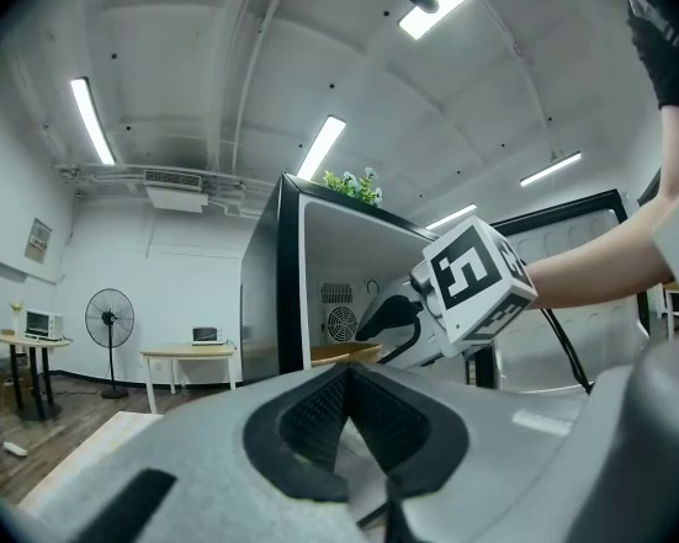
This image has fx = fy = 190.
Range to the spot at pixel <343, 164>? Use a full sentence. The depth of the spot at pixel <343, 164> is 2.532 m.
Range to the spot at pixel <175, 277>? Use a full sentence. The depth of the spot at pixel <175, 277> is 1.949 m.
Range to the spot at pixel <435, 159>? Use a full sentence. The depth of the spot at pixel <435, 159> is 2.484 m.
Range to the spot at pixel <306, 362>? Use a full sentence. The depth of the spot at pixel <306, 362> is 0.145 m.
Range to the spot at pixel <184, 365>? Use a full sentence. The depth of the spot at pixel <184, 365> is 1.827 m.
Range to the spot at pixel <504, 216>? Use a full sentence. The depth of the spot at pixel <504, 216> is 2.759 m.
